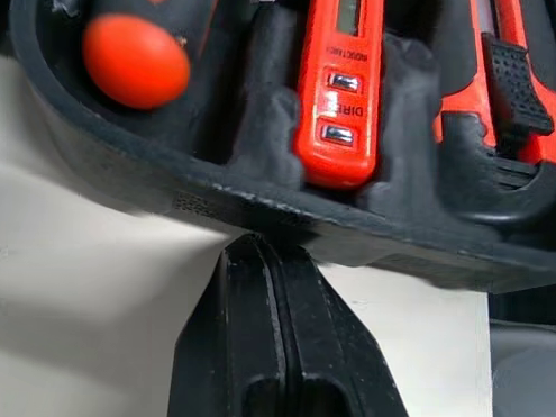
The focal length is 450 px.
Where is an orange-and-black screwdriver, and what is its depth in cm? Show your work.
Pixel: (154, 3)
Endpoints: (94, 5), (204, 39)
Apparent span = sqrt((204 - 94)^2 + (39 - 5)^2) = 115 px
Physical span ≈ 2.4 cm
Distance from the camera = focal length * physical span / apparent span = 450 * 2.4 / 115 = 9.4 cm
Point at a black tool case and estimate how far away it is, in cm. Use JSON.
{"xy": [217, 180], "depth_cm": 7.4}
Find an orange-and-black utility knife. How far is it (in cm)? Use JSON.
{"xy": [499, 125], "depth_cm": 11.0}
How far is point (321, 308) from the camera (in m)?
0.07
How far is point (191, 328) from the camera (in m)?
0.07
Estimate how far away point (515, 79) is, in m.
0.12
